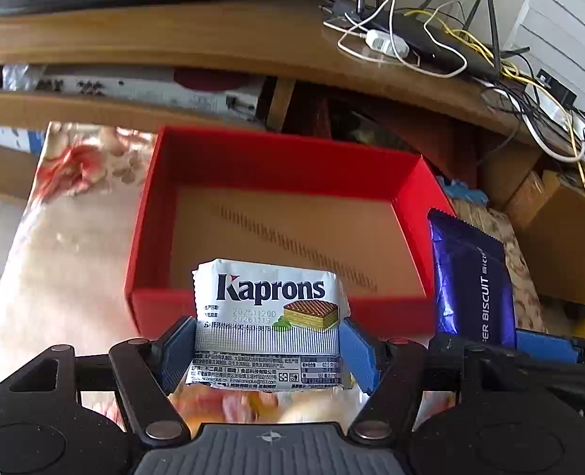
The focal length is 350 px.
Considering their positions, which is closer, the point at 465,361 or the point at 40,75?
the point at 465,361

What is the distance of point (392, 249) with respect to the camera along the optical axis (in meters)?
0.364

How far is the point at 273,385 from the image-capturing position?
5.43 inches

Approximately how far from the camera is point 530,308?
354 millimetres

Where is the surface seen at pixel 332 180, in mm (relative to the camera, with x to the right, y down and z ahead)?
(43, -62, 381)

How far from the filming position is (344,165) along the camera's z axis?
368 millimetres

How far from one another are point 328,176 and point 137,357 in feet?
1.038

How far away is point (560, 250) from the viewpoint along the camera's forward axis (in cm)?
48.1

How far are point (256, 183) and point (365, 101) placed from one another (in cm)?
20.9

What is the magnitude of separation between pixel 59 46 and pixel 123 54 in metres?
0.086

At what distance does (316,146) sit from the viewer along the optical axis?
0.347 metres

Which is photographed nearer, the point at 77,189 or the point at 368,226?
the point at 77,189

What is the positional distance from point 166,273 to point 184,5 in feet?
1.307

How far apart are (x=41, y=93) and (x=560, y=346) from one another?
22.30 inches

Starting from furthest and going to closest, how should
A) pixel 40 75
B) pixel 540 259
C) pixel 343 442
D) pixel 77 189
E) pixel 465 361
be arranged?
1. pixel 540 259
2. pixel 40 75
3. pixel 77 189
4. pixel 465 361
5. pixel 343 442

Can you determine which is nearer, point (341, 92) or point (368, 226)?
point (368, 226)

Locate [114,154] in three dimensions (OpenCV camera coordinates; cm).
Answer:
(-20.4, -9.7, 36.3)

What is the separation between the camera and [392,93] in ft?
1.152

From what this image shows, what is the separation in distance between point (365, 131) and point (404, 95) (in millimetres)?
152

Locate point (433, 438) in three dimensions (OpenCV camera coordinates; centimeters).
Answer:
(2.7, 3.8, 5.5)

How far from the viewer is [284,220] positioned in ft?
1.165

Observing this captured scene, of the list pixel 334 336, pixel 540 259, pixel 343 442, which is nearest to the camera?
pixel 343 442

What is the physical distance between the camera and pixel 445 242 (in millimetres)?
173
